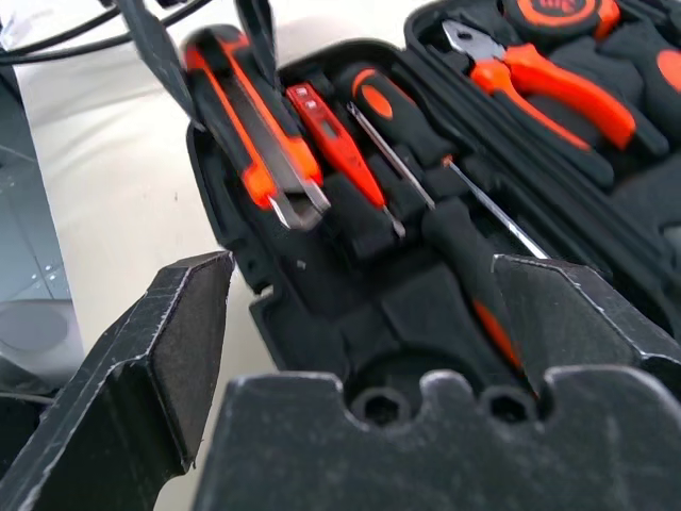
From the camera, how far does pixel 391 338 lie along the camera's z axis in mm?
173

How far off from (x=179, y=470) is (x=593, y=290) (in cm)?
7.4

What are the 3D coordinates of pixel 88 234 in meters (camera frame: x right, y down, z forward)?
(-0.151, -0.011, 0.255)

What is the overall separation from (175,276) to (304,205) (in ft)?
0.311

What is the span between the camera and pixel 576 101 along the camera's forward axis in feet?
0.726

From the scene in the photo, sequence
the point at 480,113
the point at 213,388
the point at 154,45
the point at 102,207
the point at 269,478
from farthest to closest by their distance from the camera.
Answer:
the point at 102,207, the point at 480,113, the point at 154,45, the point at 213,388, the point at 269,478

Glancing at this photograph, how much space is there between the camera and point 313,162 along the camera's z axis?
0.563 ft

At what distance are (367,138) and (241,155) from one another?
0.285ft

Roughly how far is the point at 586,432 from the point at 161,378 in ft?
0.180

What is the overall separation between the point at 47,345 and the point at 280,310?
28.1 cm

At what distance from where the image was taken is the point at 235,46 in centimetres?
21.2

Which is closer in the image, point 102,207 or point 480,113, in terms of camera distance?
point 480,113

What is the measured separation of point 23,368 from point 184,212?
21.5 centimetres

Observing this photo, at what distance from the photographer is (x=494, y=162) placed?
8.17 inches

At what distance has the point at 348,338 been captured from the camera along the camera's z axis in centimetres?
17.4

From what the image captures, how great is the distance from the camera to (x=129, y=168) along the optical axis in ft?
0.901

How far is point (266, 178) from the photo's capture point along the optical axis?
0.166 m

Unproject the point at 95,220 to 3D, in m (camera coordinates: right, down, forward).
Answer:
(-0.150, -0.020, 0.259)

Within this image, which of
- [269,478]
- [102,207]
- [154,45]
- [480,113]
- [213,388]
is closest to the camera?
[269,478]

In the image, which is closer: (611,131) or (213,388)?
(213,388)

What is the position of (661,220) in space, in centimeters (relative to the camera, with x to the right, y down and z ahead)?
(13.8, -1.4, 17.7)

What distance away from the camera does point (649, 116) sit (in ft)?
0.692

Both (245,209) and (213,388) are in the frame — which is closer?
(213,388)
